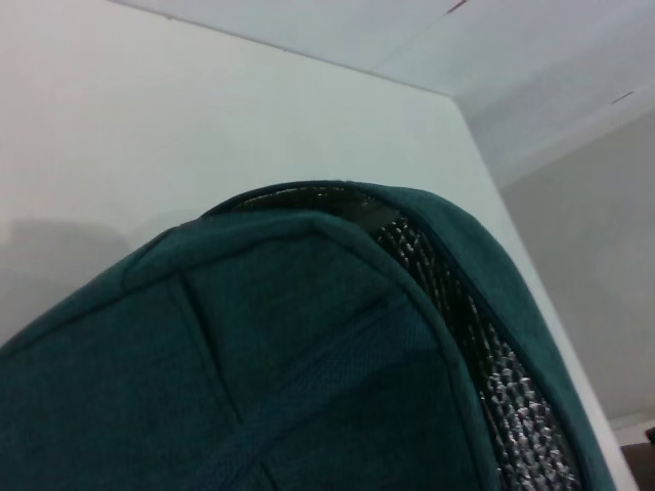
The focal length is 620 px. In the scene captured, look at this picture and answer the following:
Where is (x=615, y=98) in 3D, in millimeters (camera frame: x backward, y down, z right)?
(-1199, -286, 562)

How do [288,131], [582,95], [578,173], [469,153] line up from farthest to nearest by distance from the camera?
[578,173]
[582,95]
[469,153]
[288,131]

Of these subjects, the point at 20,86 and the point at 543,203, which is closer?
the point at 20,86

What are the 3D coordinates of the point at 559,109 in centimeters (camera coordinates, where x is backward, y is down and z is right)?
(-112.7, -24.9, 42.7)

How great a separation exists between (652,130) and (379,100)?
3.636 feet

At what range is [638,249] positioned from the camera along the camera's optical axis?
156.0 cm

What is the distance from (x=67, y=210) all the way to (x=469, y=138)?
2.029 feet

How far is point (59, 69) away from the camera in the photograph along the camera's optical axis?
364 mm

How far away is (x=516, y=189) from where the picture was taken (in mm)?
1695

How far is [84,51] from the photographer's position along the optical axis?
0.383m

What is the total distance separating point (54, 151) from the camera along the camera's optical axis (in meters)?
0.338

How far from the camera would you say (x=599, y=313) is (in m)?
1.634

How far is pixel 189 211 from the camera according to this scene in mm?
399

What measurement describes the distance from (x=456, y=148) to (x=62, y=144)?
21.68 inches

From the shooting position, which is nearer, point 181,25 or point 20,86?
point 20,86

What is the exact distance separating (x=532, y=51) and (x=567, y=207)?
3.050 feet

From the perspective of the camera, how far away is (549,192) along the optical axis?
1650mm

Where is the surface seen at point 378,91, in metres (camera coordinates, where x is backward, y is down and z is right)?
(-0.676, -0.170, 0.062)

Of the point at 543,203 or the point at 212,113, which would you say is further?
the point at 543,203

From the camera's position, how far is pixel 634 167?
5.033 feet

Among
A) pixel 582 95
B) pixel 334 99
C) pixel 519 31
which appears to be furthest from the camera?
pixel 582 95

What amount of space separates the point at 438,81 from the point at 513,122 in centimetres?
37.2

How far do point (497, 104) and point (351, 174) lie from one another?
47.2 centimetres
